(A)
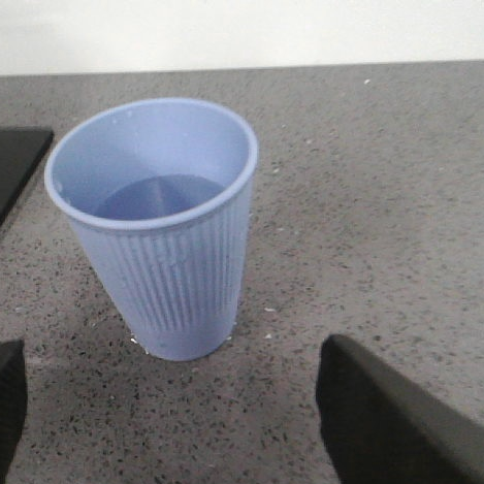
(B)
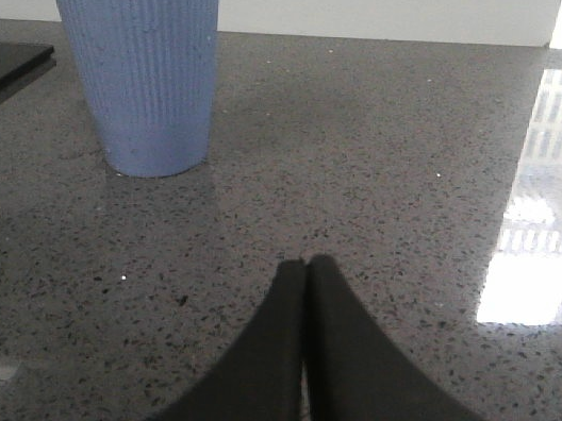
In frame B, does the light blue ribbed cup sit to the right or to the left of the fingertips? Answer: left
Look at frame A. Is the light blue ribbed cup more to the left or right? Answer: left
